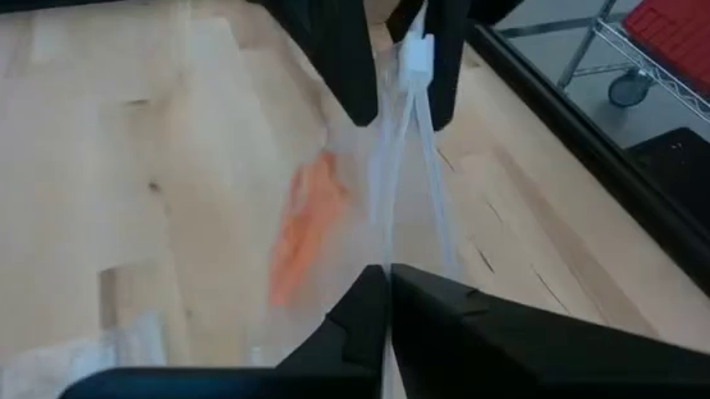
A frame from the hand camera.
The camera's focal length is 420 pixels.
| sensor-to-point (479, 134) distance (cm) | 34.9 |
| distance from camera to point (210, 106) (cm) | 34.2 |
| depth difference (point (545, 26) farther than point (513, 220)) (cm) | 167.3 |
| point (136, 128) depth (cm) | 31.8 |
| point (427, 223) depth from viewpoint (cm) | 29.0 |
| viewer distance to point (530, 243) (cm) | 28.5 |
